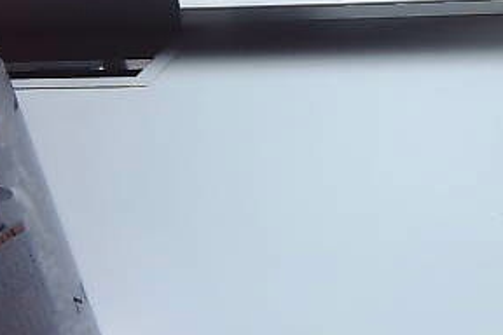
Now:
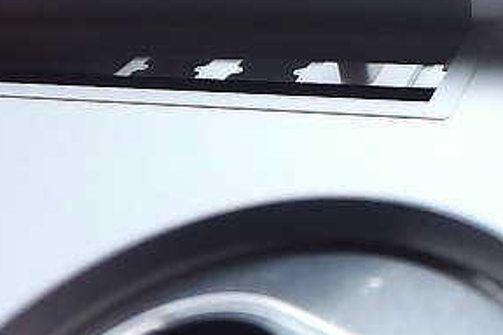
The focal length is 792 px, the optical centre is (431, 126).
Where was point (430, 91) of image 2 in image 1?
[138, 71]
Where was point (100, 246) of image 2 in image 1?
out of view
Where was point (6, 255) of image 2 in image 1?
out of view
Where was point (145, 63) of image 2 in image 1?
out of view
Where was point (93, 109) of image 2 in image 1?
out of view
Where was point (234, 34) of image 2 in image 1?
[4, 42]
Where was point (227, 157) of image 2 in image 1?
out of view
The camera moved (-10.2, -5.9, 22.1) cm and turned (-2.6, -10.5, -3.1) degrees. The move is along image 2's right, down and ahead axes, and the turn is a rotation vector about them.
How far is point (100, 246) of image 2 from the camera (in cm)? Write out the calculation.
In image 1: out of view, so can't triangulate
Estimated depth: about 31.8 cm
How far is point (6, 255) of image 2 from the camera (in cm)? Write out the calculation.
In image 1: out of view, so can't triangulate
Estimated depth: about 32.1 cm
